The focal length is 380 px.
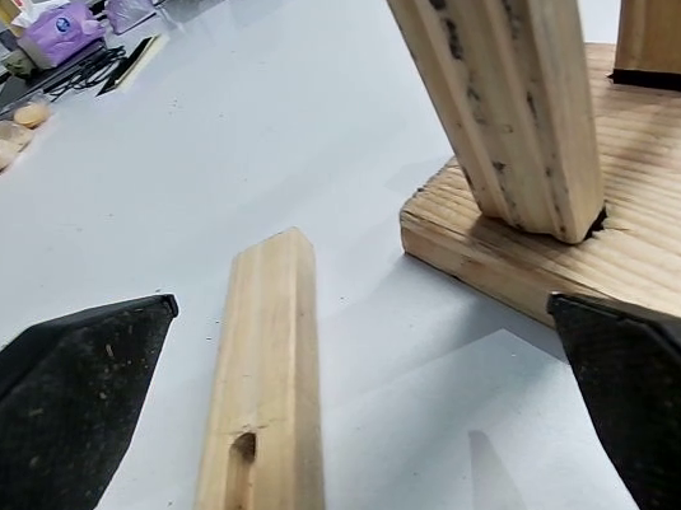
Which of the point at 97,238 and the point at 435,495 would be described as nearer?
the point at 435,495

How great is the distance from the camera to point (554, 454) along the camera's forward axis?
102 millimetres

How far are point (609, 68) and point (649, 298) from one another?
0.416 feet

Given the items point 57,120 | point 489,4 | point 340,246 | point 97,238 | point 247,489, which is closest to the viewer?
point 489,4

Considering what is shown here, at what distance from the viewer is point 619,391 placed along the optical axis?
2.65 inches

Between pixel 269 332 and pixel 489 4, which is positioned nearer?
pixel 489 4

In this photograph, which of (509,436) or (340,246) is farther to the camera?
(340,246)

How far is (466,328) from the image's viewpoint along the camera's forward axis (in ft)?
0.447

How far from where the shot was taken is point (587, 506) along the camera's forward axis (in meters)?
0.092

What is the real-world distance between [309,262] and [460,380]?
8.4 cm

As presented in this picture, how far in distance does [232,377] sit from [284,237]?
0.068 metres

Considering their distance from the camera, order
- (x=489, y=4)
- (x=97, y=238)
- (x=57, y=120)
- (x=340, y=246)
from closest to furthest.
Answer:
(x=489, y=4) → (x=340, y=246) → (x=97, y=238) → (x=57, y=120)

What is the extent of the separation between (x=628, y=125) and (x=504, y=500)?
14.0 cm

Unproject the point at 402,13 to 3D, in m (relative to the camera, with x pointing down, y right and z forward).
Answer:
(-0.055, 0.014, 0.092)

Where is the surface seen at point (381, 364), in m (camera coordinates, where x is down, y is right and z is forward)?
(0.040, 0.015, 0.137)

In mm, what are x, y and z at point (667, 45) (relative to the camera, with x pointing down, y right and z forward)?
(-78, 122, 145)

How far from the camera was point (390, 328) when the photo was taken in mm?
146

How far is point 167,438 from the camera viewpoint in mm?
145

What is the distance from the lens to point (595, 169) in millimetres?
107

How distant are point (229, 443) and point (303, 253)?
0.276 ft

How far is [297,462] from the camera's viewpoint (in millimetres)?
107

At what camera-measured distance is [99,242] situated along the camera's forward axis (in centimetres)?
27.4

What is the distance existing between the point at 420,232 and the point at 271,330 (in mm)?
69
